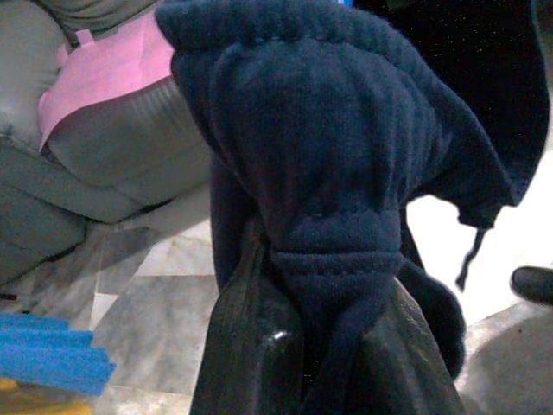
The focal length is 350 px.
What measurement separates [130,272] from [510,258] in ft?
3.312

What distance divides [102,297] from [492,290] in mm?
1048

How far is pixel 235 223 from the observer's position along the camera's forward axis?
10.8cm

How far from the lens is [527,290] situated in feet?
2.249

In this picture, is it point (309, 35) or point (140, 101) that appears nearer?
point (309, 35)

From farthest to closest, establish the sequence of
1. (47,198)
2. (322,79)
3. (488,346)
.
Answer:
(47,198) → (488,346) → (322,79)

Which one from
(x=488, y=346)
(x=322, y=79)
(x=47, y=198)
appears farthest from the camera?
(x=47, y=198)

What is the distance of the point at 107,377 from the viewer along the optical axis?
2.451ft

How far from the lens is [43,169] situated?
33.33 inches

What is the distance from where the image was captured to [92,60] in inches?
34.76

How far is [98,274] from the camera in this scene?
1106 millimetres

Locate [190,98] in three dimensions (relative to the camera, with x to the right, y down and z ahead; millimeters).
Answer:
(-17, -21, 66)

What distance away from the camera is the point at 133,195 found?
100.2cm

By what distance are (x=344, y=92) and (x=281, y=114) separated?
1.1 centimetres

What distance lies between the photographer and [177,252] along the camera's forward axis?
3.406ft

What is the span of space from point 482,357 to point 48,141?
1020 millimetres

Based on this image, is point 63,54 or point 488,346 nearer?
point 488,346

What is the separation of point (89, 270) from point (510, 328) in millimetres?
1167

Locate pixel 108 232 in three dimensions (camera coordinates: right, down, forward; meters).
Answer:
(-0.581, 0.084, 1.183)

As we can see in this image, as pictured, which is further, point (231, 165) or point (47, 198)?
point (47, 198)

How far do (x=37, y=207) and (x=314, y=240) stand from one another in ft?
3.713

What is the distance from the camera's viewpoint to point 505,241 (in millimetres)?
745

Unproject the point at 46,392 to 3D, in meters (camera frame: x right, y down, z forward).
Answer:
(-0.529, 0.422, 0.786)
